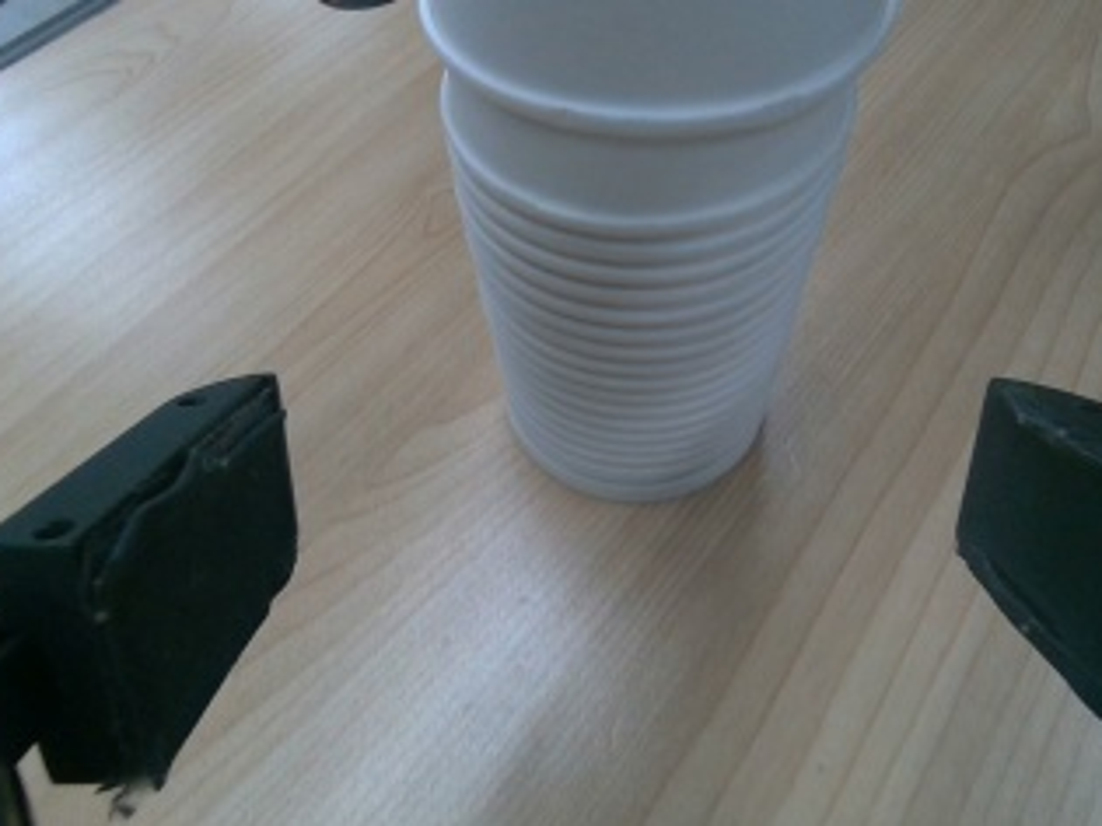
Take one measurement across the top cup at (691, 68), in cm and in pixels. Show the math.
Actual size ≈ 5.9 cm
Edge pixels: (449, 68), (858, 68)
Size in the image = 858 − 449 = 409 px
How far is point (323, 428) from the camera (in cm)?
21.4
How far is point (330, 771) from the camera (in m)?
0.17
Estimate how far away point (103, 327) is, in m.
0.24
